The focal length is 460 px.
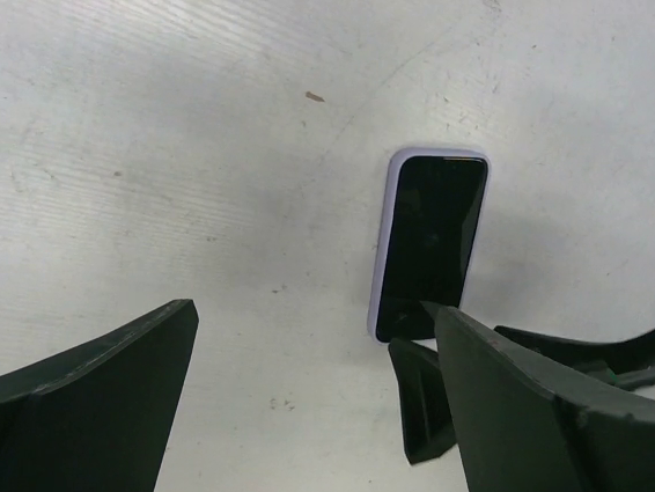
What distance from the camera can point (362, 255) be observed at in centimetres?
32.9

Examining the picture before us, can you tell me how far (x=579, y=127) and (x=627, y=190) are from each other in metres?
0.085

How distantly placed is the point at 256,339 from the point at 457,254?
0.165m

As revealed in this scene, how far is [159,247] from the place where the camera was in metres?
0.283

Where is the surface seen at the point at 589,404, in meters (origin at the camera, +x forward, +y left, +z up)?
(0.069, -0.041, -0.025)

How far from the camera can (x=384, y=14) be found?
0.271 metres

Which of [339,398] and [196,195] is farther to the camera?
[339,398]

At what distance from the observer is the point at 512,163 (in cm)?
33.7

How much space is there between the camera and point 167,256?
0.940 ft

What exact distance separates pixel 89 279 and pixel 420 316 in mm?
237

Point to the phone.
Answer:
(429, 243)

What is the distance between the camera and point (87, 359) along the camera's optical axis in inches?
3.65

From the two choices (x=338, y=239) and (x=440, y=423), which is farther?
(x=338, y=239)

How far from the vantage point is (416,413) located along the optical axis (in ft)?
0.839

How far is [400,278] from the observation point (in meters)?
0.340

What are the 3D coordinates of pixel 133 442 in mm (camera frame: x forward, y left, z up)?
(104, 45, -46)

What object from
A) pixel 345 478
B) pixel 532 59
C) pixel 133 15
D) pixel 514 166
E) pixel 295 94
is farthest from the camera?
pixel 345 478

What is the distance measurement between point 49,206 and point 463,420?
0.247m
